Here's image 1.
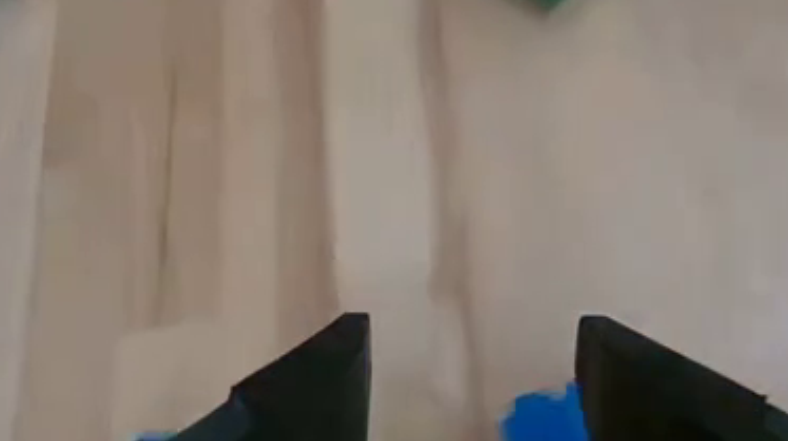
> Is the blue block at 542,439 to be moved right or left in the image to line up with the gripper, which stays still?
Left
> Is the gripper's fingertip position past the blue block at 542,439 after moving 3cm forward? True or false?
False
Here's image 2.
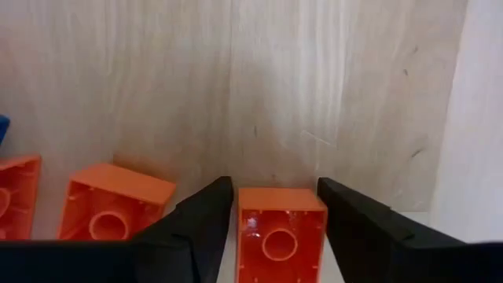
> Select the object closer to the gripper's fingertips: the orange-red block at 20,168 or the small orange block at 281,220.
The small orange block
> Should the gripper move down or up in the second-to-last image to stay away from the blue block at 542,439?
Up
